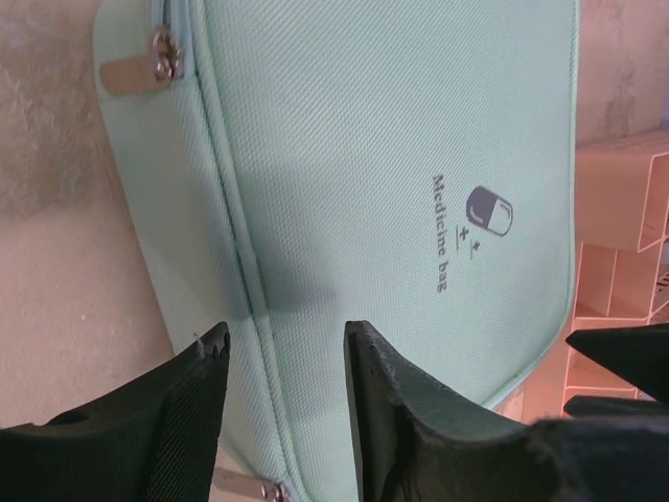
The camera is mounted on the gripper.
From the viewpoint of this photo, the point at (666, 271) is 47.5 cm away.
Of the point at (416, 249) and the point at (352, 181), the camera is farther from the point at (416, 249).
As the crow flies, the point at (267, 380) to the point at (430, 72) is 13.2 cm.
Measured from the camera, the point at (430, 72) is 17.6 cm away.
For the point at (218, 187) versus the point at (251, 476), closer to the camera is the point at (218, 187).
